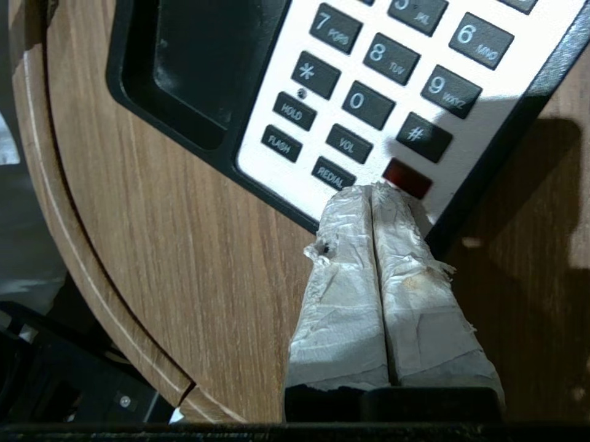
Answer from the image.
I'm wondering how far the spot at (211, 318) is from the spot at (205, 170). Measure in cm. Format: JSON
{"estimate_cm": 7.7}

Of the spot at (565, 346) and the spot at (211, 318), which is a longer way from the camera? Format: JSON
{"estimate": "spot at (211, 318)"}

What is the depth value of the spot at (578, 22) in cm? Format: JSON
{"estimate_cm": 8.8}

Checking: how far is the spot at (565, 346) from the spot at (539, 282) in cm? Format: JSON
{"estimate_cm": 2.8}

